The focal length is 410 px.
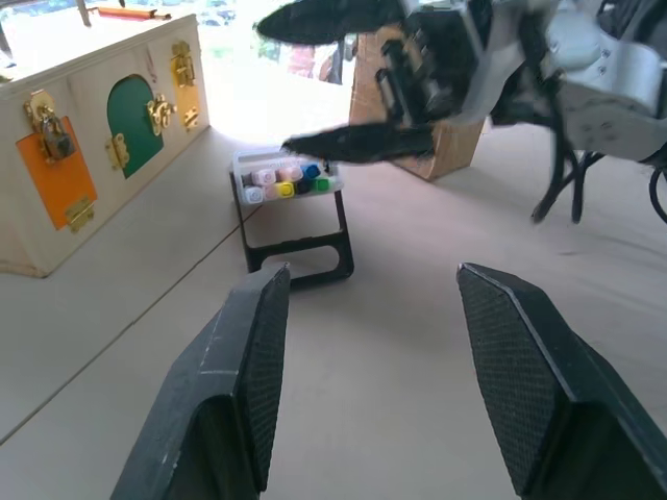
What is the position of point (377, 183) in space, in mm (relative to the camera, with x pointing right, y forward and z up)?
(47, 438, 74)

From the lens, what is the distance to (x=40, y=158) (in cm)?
27.7

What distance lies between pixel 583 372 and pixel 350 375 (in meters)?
0.200

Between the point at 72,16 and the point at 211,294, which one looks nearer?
the point at 211,294

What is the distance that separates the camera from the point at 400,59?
0.237 meters

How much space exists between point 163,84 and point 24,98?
6.68 inches

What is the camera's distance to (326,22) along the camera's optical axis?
0.231 m

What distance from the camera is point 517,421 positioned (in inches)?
2.83

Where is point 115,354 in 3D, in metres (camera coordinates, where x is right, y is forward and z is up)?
(-0.136, 0.254, -0.064)

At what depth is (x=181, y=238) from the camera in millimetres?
349

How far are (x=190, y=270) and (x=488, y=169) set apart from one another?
34.7 centimetres

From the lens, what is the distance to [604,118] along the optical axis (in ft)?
0.808

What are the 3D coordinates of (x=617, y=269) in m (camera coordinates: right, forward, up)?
(0.244, 0.350, -0.014)

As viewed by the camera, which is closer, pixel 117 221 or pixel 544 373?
pixel 544 373

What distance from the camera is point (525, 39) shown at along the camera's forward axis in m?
0.203

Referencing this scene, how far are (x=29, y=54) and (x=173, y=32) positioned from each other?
15.7cm

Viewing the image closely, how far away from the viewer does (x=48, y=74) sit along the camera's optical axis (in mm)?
274

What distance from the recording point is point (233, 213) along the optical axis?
1.252 feet

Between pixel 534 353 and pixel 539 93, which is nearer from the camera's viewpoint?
pixel 534 353

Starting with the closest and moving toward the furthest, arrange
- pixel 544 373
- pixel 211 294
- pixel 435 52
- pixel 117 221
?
pixel 544 373 < pixel 435 52 < pixel 211 294 < pixel 117 221

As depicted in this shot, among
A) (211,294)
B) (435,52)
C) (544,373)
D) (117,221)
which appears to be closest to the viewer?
(544,373)

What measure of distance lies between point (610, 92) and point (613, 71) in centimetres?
1.3

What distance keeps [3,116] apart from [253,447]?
0.924ft
